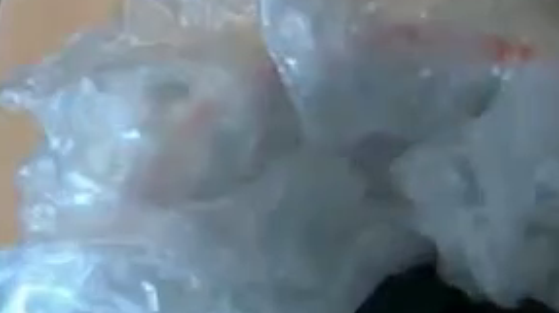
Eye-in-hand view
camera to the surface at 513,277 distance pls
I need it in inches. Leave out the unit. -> 3.3
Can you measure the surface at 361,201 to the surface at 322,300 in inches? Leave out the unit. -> 0.6
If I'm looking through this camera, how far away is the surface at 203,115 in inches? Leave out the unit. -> 4.1
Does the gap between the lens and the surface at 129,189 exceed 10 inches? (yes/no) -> No
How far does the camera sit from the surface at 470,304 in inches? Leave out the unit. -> 3.1
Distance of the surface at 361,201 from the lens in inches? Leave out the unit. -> 3.7
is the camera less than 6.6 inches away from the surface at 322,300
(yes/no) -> Yes
